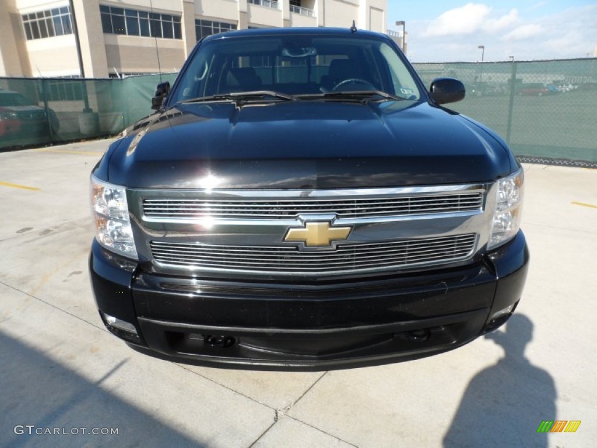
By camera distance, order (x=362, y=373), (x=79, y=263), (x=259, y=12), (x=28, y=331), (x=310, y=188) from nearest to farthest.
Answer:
(x=310, y=188) < (x=362, y=373) < (x=28, y=331) < (x=79, y=263) < (x=259, y=12)

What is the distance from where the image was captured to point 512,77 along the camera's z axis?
9.44m

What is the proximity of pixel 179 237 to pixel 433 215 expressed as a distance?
41.8 inches

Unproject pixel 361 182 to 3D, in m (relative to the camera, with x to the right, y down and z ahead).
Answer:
(0.25, -0.17, 1.82)

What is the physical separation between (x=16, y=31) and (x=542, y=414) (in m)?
43.5

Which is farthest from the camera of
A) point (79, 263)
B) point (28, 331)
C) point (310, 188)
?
point (79, 263)

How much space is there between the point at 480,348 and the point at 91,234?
13.6 ft

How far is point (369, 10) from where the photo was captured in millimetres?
61156

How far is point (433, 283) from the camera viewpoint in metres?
1.96

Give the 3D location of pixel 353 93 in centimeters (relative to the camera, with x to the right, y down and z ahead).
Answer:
(36, -84, 295)

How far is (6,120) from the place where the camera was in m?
12.0

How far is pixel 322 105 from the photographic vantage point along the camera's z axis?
2.62m

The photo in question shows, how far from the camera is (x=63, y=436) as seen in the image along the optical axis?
7.06ft

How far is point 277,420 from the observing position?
2.23 m

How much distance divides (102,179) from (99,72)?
3302cm

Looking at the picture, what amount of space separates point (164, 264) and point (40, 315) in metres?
1.87

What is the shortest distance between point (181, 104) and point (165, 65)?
3589 cm

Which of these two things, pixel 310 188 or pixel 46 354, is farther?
pixel 46 354

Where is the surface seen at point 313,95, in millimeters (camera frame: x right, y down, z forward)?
(96, -829, 2936)

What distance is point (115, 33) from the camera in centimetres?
3197

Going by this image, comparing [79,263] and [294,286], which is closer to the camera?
[294,286]

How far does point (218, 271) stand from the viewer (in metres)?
1.95
